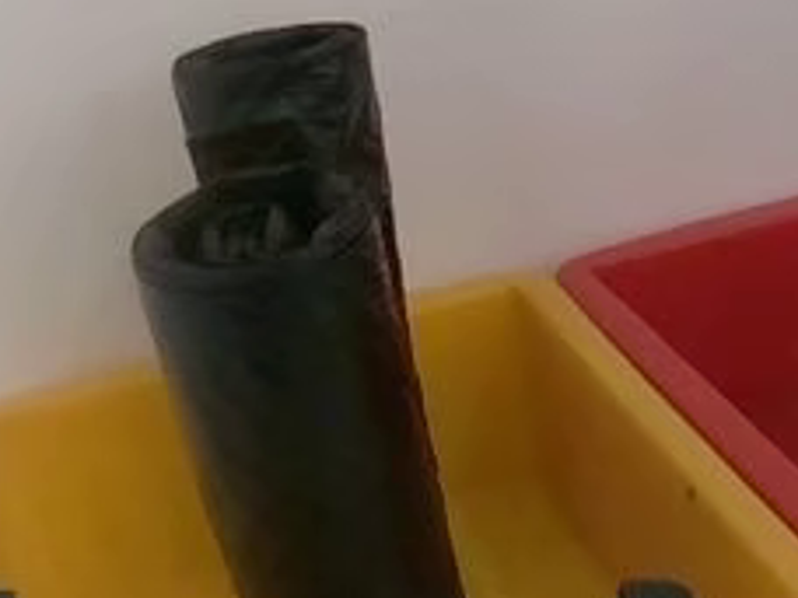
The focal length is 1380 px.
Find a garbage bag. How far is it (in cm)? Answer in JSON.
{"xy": [334, 554], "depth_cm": 24.6}
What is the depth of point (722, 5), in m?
0.394
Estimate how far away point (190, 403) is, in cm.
23.6
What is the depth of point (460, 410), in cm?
43.4
